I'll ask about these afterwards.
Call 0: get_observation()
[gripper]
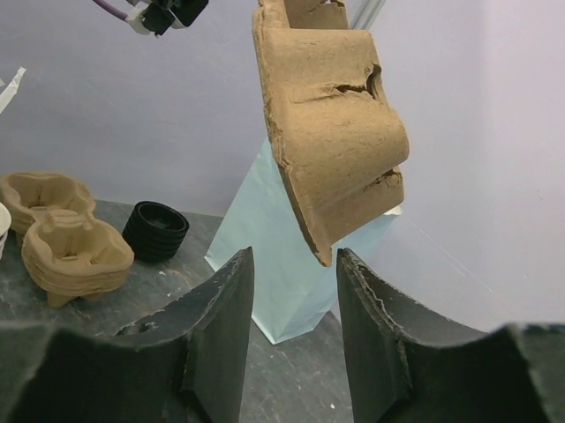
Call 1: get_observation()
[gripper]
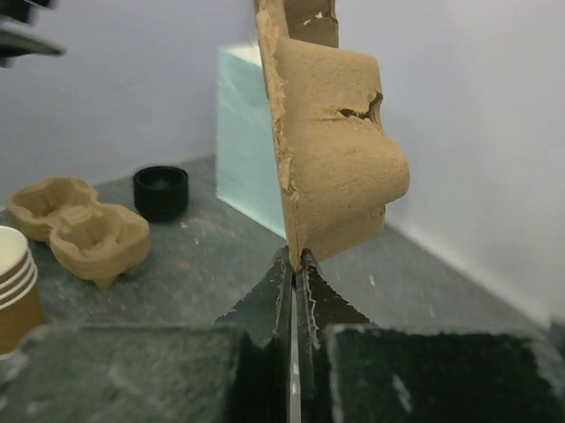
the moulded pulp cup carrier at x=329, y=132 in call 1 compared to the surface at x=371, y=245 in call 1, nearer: moulded pulp cup carrier at x=329, y=132 in call 1
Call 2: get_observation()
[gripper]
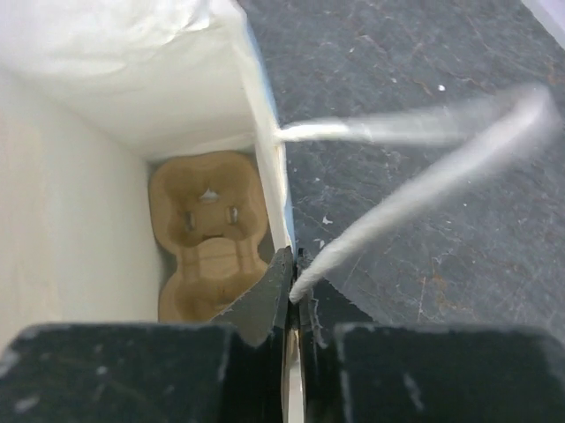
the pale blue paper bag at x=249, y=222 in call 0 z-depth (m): 0.631
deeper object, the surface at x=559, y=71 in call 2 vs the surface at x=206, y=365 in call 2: surface at x=559, y=71 in call 2
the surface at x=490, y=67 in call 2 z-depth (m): 0.429
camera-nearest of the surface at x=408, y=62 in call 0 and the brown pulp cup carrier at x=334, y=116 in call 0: brown pulp cup carrier at x=334, y=116 in call 0
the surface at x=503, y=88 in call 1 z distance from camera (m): 0.539
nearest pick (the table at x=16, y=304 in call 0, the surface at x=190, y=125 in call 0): table at x=16, y=304 in call 0
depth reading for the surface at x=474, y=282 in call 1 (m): 0.626
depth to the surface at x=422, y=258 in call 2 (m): 0.405
